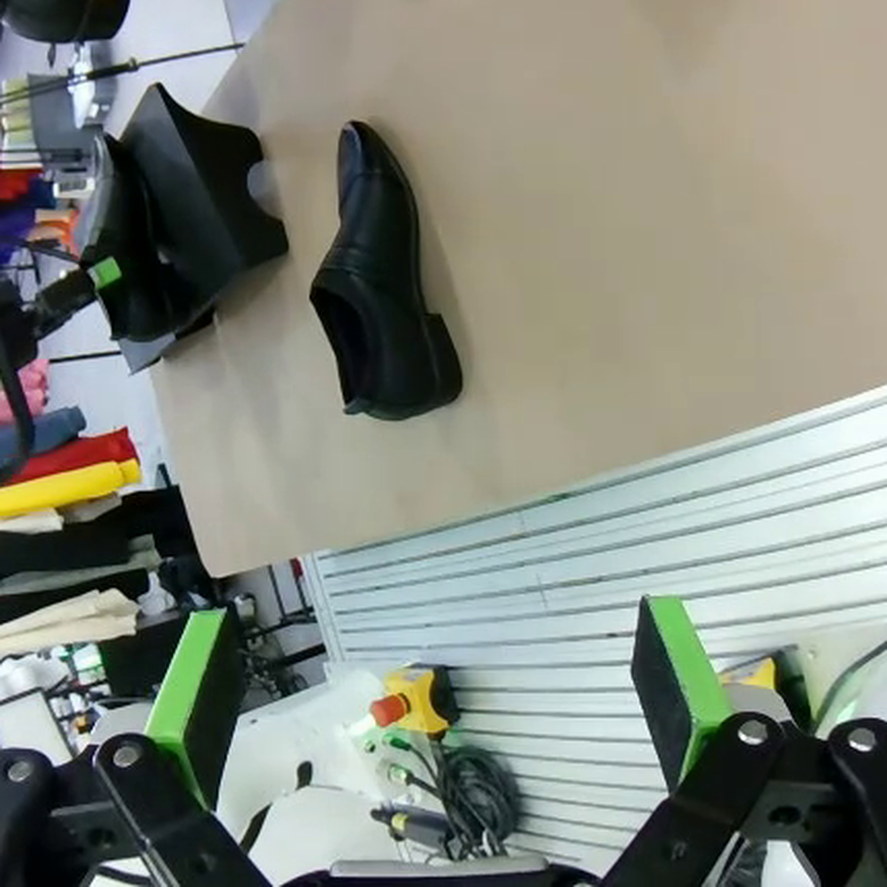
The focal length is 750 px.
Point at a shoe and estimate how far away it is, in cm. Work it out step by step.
Pixel: (399, 370)
Edges: (312, 289), (417, 260)
Apparent size = sqrt((417 - 312)^2 + (289 - 260)^2) = 109 px
Real size ≈ 9.2 cm
Depth = focal length * real size / apparent size = 750 * 9.2 / 109 = 63.3 cm
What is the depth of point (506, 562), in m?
0.83
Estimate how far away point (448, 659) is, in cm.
94.4
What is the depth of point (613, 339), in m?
0.51
